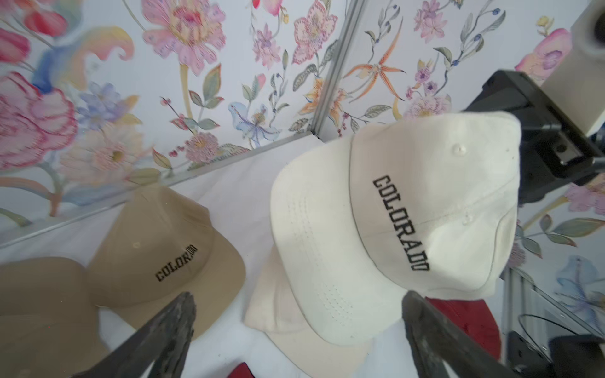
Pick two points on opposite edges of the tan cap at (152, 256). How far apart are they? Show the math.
True size ~ 19.6 cm
Edge pixels: (109, 231), (230, 303)
Apparent size = sqrt((230 - 109)**2 + (303 - 231)**2) = 141 px
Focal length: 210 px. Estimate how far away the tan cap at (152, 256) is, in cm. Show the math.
Distance = focal length * true size / apparent size = 210 * 19.6 / 141 = 29.2 cm
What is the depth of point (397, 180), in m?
0.160
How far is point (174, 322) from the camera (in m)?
0.081
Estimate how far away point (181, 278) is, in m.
0.328
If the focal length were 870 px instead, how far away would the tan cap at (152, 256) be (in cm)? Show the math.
Distance = focal length * true size / apparent size = 870 * 19.6 / 141 = 120.9 cm
